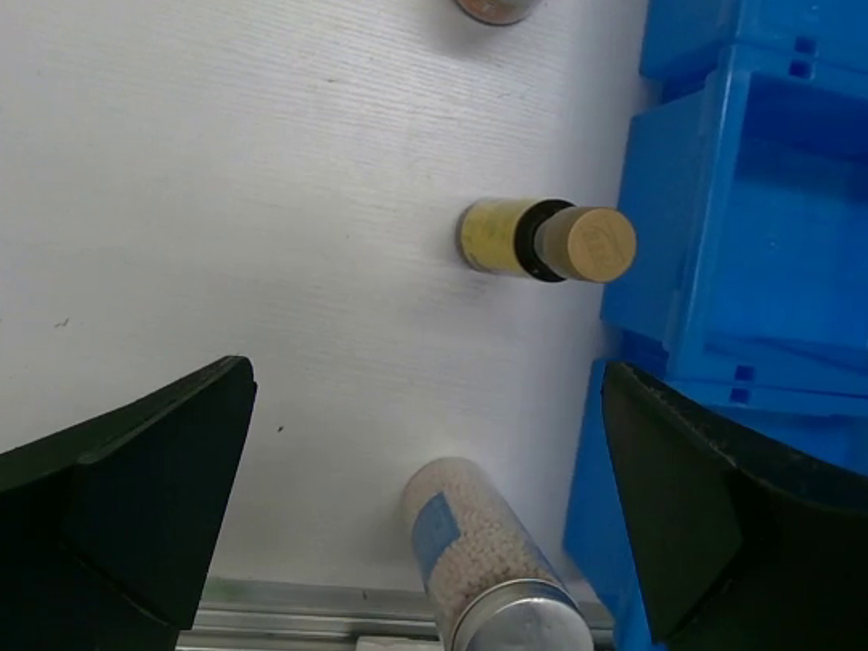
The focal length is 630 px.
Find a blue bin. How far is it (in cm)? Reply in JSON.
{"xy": [796, 196], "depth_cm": 41.4}
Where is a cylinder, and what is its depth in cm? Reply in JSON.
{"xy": [511, 624], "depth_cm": 24.4}
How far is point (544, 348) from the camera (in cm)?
39.3
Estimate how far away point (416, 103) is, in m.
0.359
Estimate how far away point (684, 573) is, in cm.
9.7
